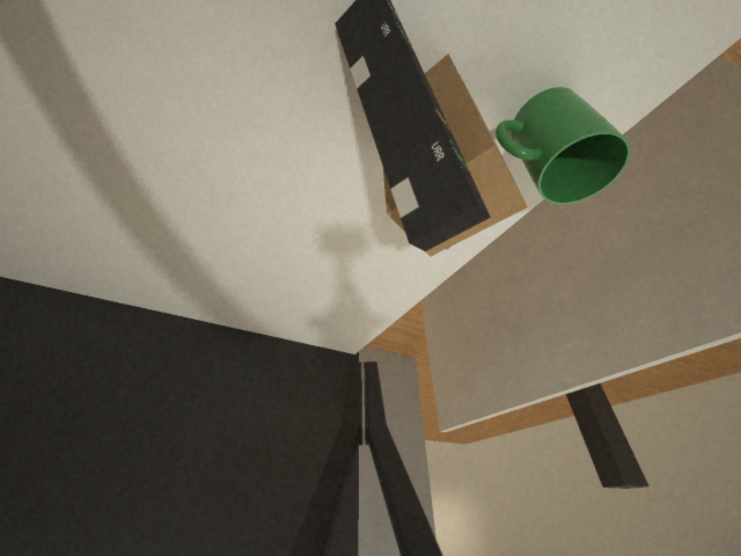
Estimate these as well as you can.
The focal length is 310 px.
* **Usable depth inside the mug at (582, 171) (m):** 0.09
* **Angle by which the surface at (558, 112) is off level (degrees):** 89
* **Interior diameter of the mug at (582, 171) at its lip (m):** 0.07
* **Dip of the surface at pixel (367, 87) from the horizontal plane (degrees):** 69
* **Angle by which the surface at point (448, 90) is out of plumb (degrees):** 0
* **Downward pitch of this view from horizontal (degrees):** 38
